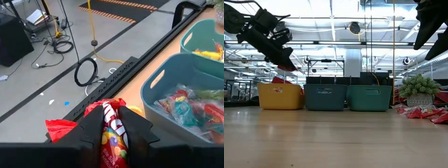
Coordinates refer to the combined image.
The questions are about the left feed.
What's the camera's distance to the red packet near column 112, row 130 (m)? Number only.
0.08
Which is more close to camera, the spot at pixel column 15, row 103 or the spot at pixel column 82, row 40?
spot at pixel column 15, row 103
how far away is the spot at pixel column 2, row 7 from the camera in this shot
Answer in m. Number only.
2.24
Can you tell me whether the spot at pixel column 212, row 120 or the spot at pixel column 16, row 47 is closer to the camera?
spot at pixel column 212, row 120
Which object, the spot at pixel column 191, row 126 or the spot at pixel column 28, row 36, has more distance to the camera?
spot at pixel column 28, row 36
How far apart are the red packet near column 112, row 130 and the spot at pixel column 16, row 47 in real space, point to point (m)? Number only.
2.29
